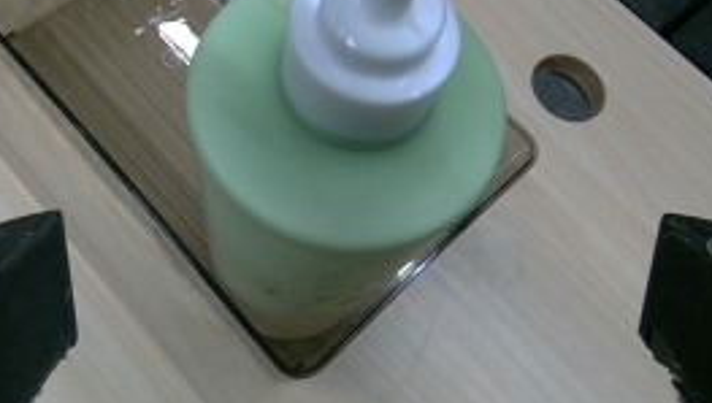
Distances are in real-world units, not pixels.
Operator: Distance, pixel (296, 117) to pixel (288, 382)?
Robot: 19.8 cm
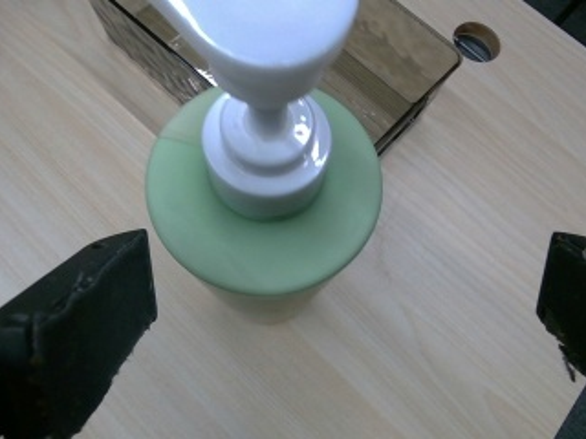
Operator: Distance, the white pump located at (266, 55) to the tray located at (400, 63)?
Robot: 31.7 cm
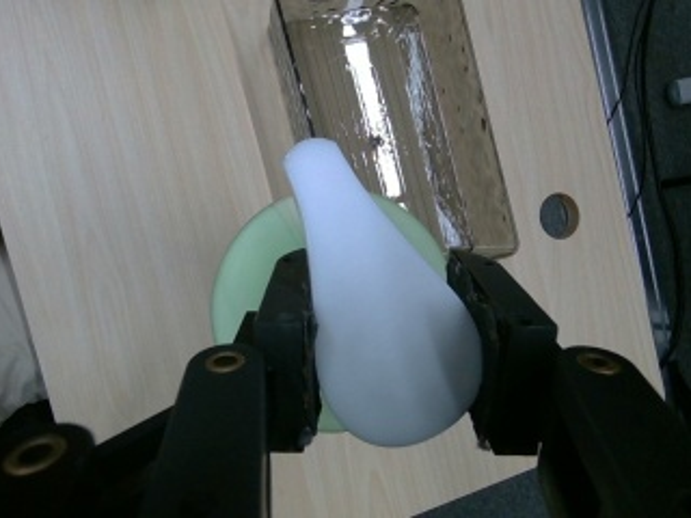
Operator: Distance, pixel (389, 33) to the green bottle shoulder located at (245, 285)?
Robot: 39.0 cm
